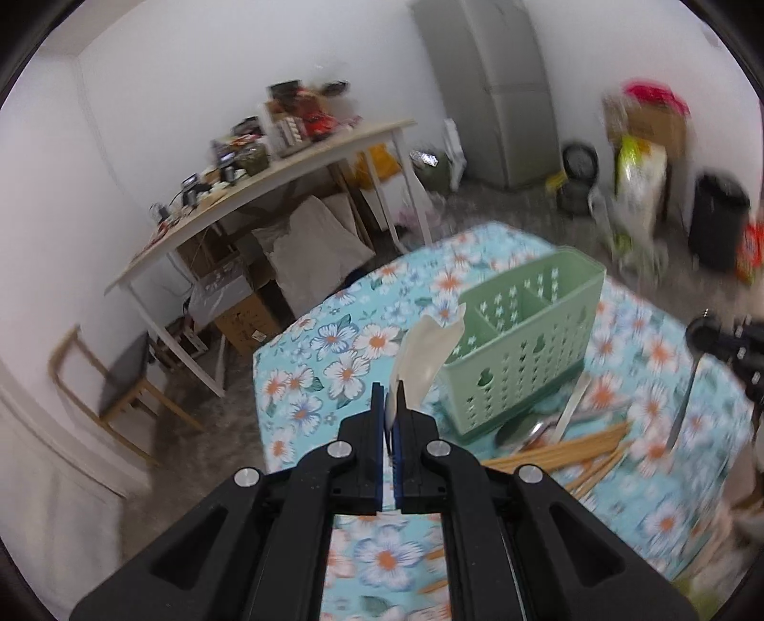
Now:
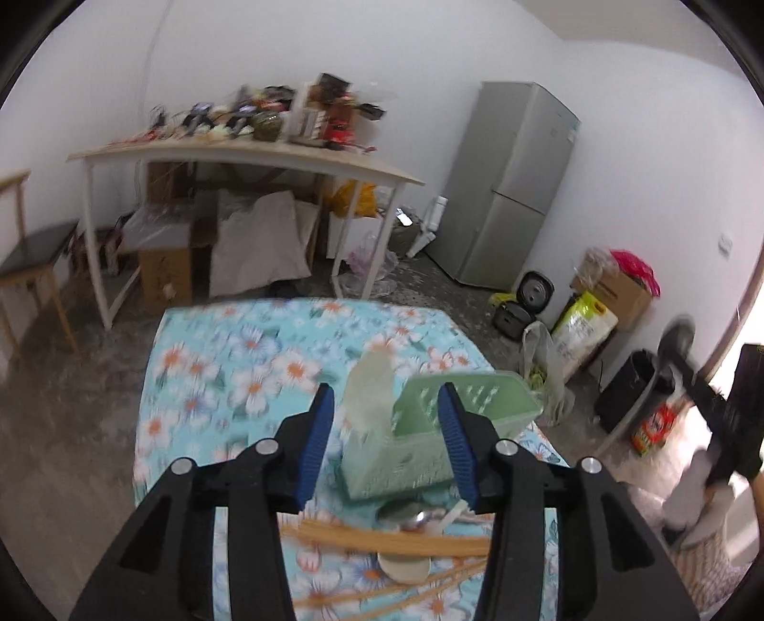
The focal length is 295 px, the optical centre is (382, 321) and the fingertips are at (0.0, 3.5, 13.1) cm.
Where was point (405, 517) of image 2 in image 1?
[523, 435]
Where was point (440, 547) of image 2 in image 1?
[565, 454]
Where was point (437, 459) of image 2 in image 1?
[521, 365]
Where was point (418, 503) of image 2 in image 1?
[530, 416]
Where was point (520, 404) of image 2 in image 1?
[581, 274]
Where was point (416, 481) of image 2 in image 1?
[517, 394]
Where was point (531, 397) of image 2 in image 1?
[589, 263]
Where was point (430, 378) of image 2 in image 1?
[481, 289]
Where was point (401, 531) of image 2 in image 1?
[521, 451]
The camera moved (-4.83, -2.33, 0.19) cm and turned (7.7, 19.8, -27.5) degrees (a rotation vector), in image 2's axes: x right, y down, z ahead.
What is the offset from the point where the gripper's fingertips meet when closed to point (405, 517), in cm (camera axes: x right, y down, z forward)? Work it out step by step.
Same point in image 1: (523, 435)
Lens distortion: too large to triangulate
Depth by eye: about 25.2 cm
Right of the camera: about 2.4 cm
Down from the camera: about 20.0 cm
From the fingertips = (right, down, depth) - fingertips = (2.4, 20.0, 25.2) - (0.0, 3.5, 13.1) = (2.4, 16.5, 12.1) cm
Between the fingers? no
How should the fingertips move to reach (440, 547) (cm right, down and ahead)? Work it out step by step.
Same point in image 1: (565, 454)
Lens distortion: too large to triangulate
Depth by eye: about 22.7 cm
Right of the camera: about 5.9 cm
Down from the camera: about 22.7 cm
From the fingertips = (right, down, depth) - fingertips = (5.9, 22.7, 22.7) - (0.0, 3.5, 13.1) = (5.9, 19.2, 9.6) cm
Between the fingers? no
